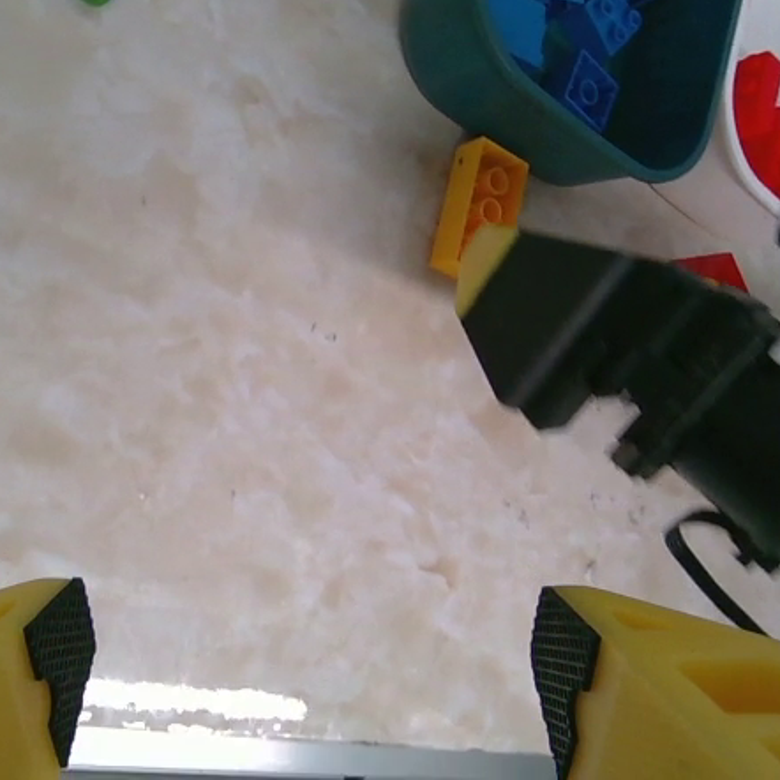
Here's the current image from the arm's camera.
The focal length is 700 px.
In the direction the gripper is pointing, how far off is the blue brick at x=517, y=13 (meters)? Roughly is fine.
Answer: about 0.29 m
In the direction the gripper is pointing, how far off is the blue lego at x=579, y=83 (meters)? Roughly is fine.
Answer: about 0.32 m
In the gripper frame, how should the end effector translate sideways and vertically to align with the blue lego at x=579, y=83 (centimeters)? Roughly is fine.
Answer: 14 cm right and 4 cm up
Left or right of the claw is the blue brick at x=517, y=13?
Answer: right
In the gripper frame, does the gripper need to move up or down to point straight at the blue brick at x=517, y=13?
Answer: up
